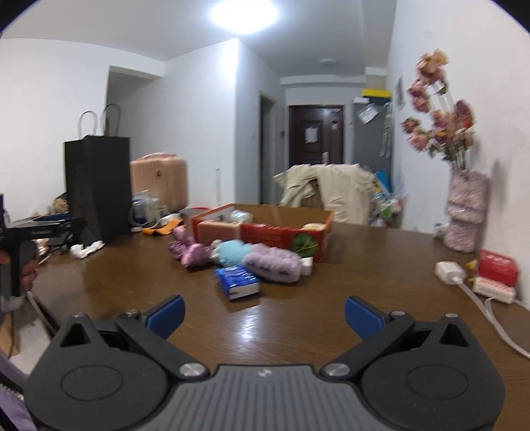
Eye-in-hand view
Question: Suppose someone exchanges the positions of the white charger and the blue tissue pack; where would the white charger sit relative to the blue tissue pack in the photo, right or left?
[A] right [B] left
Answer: B

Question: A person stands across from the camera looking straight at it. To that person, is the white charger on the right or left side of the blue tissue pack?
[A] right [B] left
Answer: B

